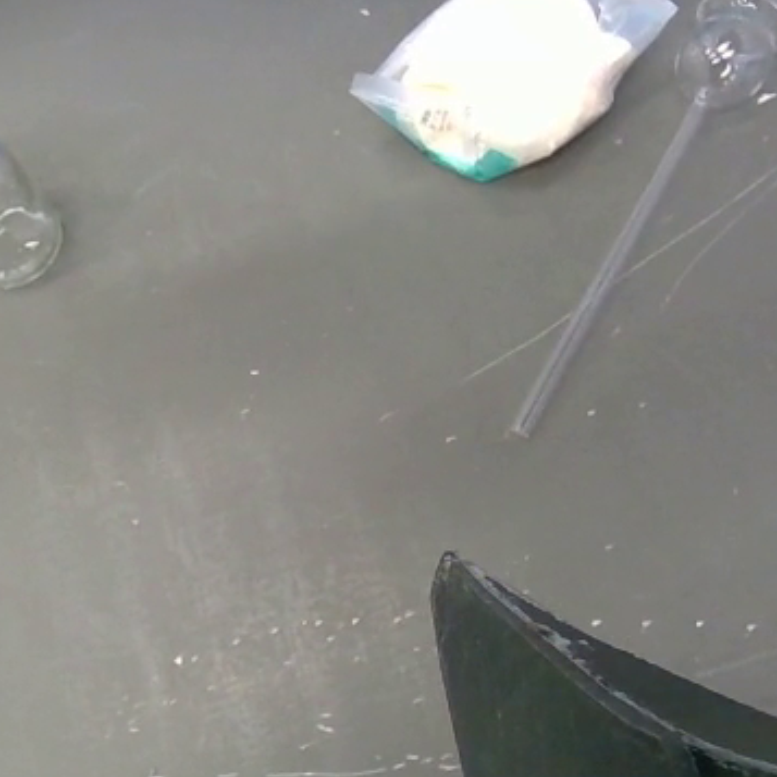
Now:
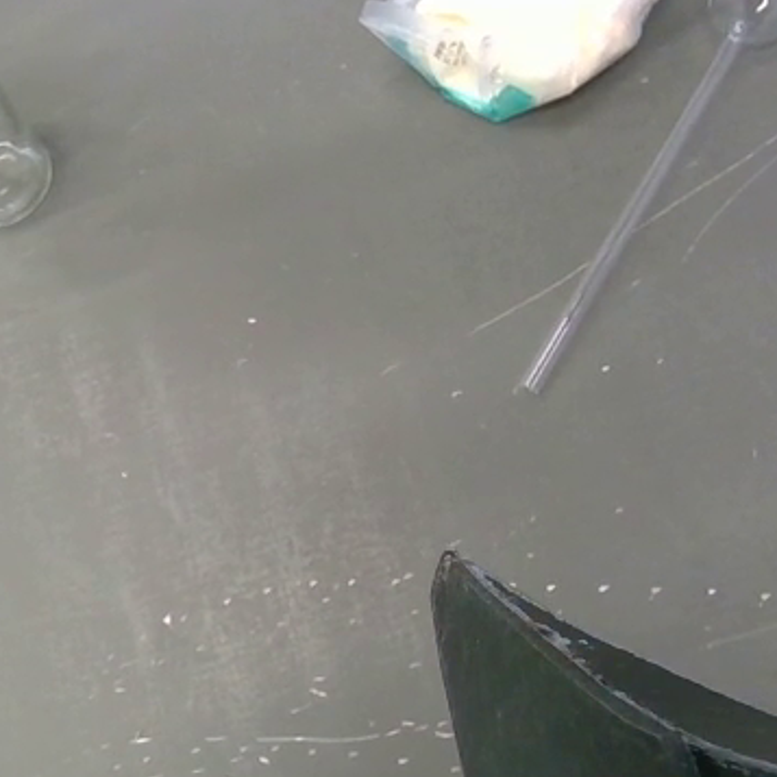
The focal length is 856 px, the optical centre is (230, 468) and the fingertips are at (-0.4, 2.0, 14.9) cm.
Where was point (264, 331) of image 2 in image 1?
[266, 382]
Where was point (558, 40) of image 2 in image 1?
[535, 108]
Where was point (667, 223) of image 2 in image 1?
[644, 274]
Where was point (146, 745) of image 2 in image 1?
out of view
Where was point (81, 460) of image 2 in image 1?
[94, 508]
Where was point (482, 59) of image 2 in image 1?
[465, 126]
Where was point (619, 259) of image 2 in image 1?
[600, 309]
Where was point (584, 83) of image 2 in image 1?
[562, 146]
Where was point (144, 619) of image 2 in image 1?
[156, 660]
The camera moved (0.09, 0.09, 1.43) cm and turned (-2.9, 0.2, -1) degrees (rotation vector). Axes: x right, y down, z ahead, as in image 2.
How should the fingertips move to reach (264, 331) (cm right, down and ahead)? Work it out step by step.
Same point in image 1: (266, 382)
Lens distortion: small
Without the rotation = (266, 382) rotated by (2.9, -0.2, 1) degrees = (265, 339)
Parallax in y = 339 - 331 = 8 px, too small to triangulate
Depth by eye ≈ 31.1 cm
Right of the camera = (x - centre x) * depth / focal length = (264 - 230) * 31.1 / 856 = 1.2 cm
Down from the camera = (y - centre y) * depth / focal length = (331 - 468) * 31.1 / 856 = -5.0 cm
Offset = (right, down, depth) - fingertips = (1.2, -5.0, 31.1) - (-0.4, 2.0, 14.9) = (1.6, -7.0, 16.2) cm
Between the fingers? no
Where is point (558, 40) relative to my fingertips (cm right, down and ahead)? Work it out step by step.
Same point in image 1: (535, 108)
Lens distortion: small, but there's too little parallax to triangulate reliably
Depth by eye ≈ 28.2 cm
Right of the camera ≈ 10.9 cm
Down from the camera ≈ -14.3 cm
Offset = (right, down, depth) - fingertips = (10.9, -14.3, 28.2) - (-0.4, 2.0, 14.9) = (11.3, -16.3, 13.3) cm
Between the fingers? no
